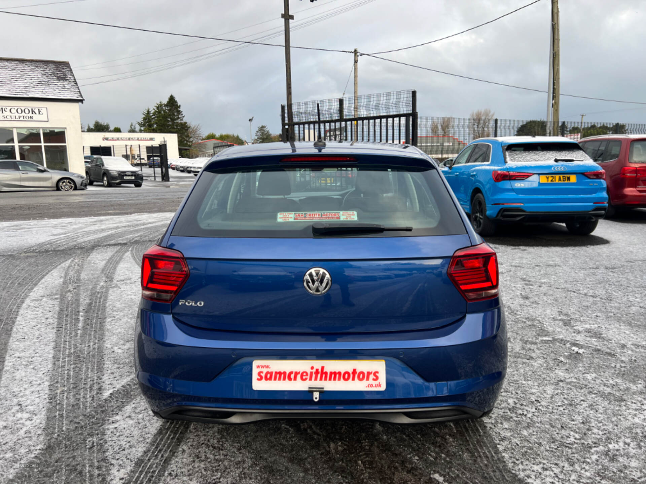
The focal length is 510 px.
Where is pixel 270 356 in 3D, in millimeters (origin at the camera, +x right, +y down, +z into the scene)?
(-214, 462, 2061)

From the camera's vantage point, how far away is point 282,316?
2090 mm

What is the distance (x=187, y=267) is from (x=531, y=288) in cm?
425

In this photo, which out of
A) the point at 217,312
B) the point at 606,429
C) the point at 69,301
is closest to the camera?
the point at 217,312

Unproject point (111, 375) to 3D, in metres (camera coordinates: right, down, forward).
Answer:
(-1.38, 0.87, 3.32)

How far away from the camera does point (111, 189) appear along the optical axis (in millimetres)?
23141

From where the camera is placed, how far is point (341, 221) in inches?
87.0

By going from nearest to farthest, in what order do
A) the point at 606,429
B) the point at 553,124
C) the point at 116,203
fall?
the point at 606,429
the point at 116,203
the point at 553,124

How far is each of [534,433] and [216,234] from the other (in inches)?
74.8

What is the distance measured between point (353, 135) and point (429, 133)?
407 centimetres

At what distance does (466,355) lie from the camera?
6.96ft

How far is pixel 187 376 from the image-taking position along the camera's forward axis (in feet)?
6.95

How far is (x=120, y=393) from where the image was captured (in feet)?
10.1

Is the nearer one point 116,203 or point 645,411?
point 645,411

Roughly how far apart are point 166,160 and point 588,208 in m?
26.9

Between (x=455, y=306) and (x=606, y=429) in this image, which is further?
(x=606, y=429)

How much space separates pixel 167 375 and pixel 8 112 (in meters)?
30.3

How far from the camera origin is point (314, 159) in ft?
8.07

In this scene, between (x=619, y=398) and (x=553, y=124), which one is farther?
(x=553, y=124)

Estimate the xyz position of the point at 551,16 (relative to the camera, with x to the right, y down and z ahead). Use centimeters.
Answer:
(868, -856, 1933)

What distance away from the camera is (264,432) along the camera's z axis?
8.73ft

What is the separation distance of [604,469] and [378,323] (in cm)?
127

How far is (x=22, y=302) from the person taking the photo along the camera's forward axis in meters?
5.00
